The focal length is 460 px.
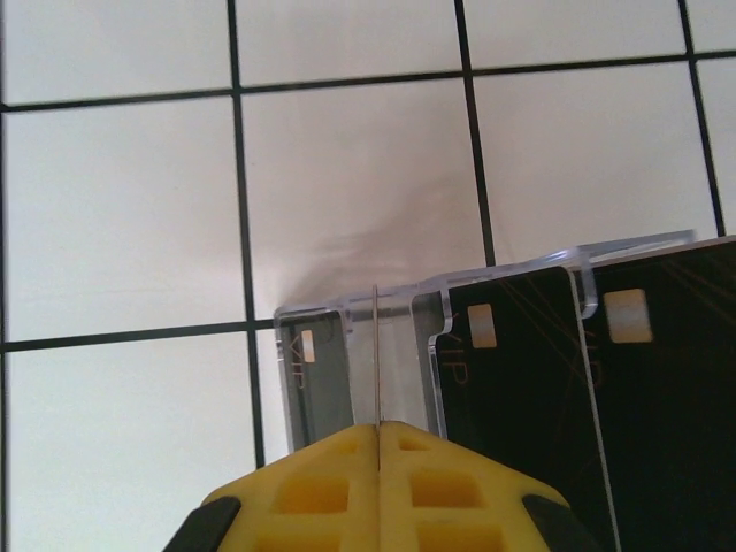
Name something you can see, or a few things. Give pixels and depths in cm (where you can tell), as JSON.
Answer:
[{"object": "credit cards", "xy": [518, 391], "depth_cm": 10.6}, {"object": "clear rack", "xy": [345, 316]}]

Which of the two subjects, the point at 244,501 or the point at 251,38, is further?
the point at 251,38

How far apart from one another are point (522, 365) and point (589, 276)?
0.082 ft

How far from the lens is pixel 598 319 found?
99 millimetres

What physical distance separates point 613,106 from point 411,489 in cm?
19.4

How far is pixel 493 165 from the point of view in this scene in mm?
191

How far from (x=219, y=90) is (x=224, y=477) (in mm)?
159

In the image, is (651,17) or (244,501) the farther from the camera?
(651,17)

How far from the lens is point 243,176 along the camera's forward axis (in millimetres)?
189

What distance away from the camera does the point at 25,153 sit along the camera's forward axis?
188 millimetres

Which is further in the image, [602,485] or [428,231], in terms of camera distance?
[428,231]

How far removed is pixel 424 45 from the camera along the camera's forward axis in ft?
0.643

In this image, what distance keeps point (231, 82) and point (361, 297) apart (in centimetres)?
10.7

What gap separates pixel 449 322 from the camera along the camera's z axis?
0.125 meters

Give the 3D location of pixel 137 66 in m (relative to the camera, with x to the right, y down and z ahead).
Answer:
(-0.099, -0.092, 0.193)

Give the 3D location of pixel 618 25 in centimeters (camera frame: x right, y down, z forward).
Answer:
(11.1, -11.3, 19.9)

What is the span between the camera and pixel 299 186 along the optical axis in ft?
0.619

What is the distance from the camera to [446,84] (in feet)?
0.638
